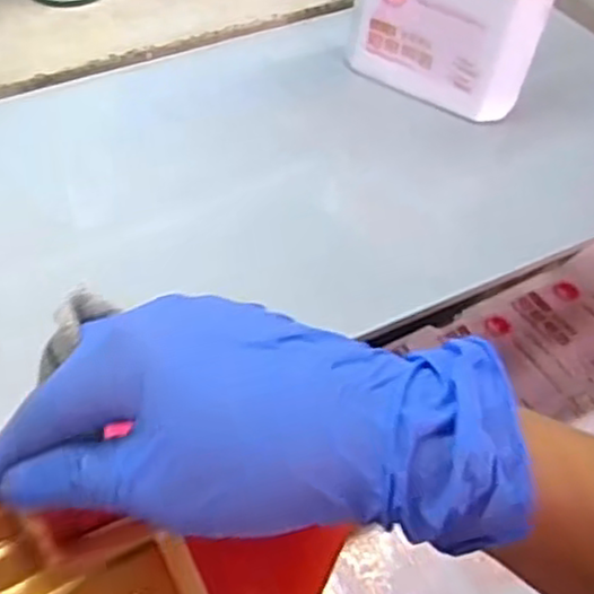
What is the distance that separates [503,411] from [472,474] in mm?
19

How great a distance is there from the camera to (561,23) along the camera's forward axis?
0.561 meters

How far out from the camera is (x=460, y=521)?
0.208m

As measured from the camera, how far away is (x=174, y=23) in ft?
1.701

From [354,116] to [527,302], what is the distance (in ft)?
0.591

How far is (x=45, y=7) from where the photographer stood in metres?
0.514

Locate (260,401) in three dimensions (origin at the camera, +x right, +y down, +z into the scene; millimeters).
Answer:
(-10, 27, 212)

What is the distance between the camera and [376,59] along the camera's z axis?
504mm

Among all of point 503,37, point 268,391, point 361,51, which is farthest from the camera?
point 361,51

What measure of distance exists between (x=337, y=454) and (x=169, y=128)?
35.2 cm

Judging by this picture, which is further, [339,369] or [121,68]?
[121,68]

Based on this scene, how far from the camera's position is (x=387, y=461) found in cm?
20.5

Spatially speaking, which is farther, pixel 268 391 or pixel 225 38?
pixel 225 38

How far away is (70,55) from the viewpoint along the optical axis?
0.485 m

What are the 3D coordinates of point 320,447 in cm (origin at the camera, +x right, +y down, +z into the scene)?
(0.5, 3.7, 20.8)

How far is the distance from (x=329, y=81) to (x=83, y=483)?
358 millimetres

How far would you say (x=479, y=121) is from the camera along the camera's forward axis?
499 millimetres

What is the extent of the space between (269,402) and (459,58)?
33.2cm

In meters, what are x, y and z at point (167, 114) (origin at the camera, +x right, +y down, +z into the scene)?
(-0.086, -0.121, 0.507)

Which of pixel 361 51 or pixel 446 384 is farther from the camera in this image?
pixel 361 51

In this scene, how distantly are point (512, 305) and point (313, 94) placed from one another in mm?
204

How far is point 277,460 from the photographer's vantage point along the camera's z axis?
21.0 cm

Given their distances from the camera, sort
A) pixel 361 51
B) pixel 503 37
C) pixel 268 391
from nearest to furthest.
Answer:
pixel 268 391 → pixel 503 37 → pixel 361 51
